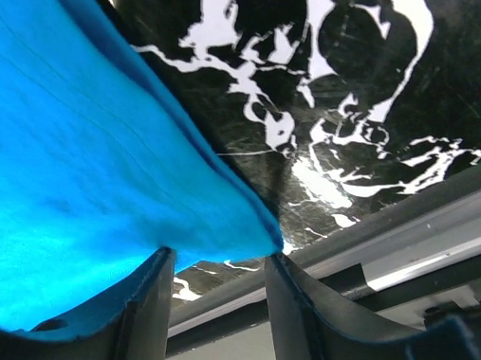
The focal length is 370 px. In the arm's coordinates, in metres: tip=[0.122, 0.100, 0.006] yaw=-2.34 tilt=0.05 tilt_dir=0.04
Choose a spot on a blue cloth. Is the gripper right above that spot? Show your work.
Blue cloth: pixel (64, 166)
Going straight down, the gripper lands at: (218, 256)
Offset right in the picture ≈ -0.047 m
Offset up in the picture ≈ 0.048 m
Picture right, in the arm's axes = (cos(yaw), sin(yaw)) = (cos(-2.34), sin(-2.34)) = (-0.696, -0.718)
Picture up, in the arm's axes = (-sin(yaw), cos(yaw)) = (0.718, -0.696)
Move = offset right · picture right + offset up · picture up = -0.047 · (-0.696, -0.718) + 0.048 · (0.718, -0.696) = (0.067, 0.000) m
Target = tip + move = (0.122, 0.100) + (0.067, 0.000) = (0.189, 0.100) m
Distance to move = √(0.067² + 0.000²) = 0.067 m
Lined up (within 0.02 m)? 0.067 ≥ 0.02, so no
